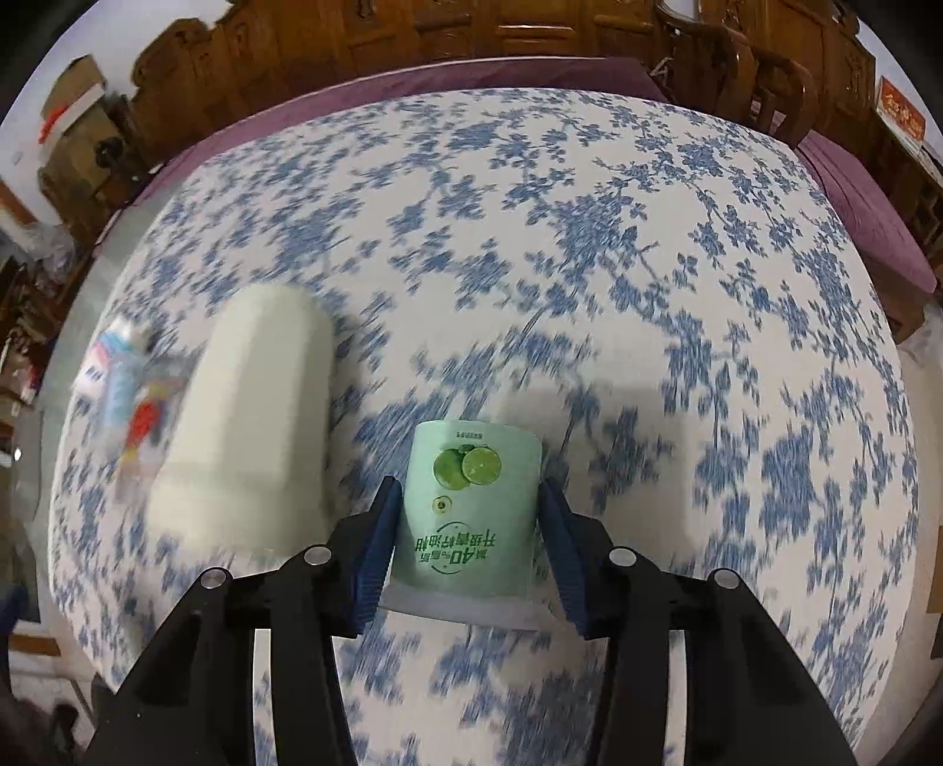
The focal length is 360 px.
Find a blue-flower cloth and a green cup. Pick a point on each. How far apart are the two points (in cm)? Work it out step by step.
Blue-flower cloth: at (630, 280), depth ≈ 20.3 cm
Green cup: at (472, 477), depth ≈ 10.2 cm
Difference in the image plane ≈ 13.8 cm
Depth difference = 20.3 − 10.2 = 10.1 cm
Straight-line distance = √(difference in the image plane² + depth difference²) = √(13.8² + 10.1²) = 17.1 cm
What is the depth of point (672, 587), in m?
0.065
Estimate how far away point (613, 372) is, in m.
0.185
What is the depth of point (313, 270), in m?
0.248
